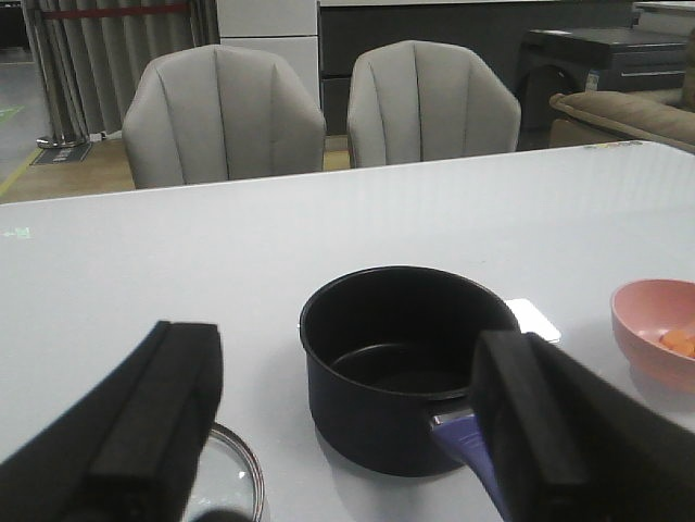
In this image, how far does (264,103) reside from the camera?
4.487 ft

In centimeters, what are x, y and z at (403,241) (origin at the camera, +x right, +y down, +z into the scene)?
(7.5, 0.7, 72.9)

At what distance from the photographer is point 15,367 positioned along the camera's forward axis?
51.2 cm

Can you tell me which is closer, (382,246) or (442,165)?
(382,246)

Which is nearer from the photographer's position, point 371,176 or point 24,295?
point 24,295

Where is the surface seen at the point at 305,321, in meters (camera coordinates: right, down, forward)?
(-0.034, 0.066, 0.418)

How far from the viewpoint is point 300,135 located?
1.352 meters

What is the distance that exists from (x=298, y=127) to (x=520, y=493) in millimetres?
1310

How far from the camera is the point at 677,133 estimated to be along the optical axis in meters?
1.564

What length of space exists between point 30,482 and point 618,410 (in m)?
0.080

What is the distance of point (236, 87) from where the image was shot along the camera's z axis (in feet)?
4.488

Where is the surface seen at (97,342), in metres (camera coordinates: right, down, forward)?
(-0.255, 0.106, 0.544)

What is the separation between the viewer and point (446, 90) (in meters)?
1.453

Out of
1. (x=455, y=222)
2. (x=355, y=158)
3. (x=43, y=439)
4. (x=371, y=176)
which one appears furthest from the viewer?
(x=355, y=158)

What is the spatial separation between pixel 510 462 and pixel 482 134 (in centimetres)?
143.8

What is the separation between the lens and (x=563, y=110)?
1962 mm

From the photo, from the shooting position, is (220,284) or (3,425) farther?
(220,284)

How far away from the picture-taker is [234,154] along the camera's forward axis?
1.413 meters

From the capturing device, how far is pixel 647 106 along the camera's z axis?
171.1 cm

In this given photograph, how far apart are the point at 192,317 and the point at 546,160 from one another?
74.4 centimetres

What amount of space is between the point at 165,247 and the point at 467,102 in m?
0.998

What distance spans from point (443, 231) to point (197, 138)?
0.834 m

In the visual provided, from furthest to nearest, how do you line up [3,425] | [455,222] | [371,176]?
[371,176]
[455,222]
[3,425]
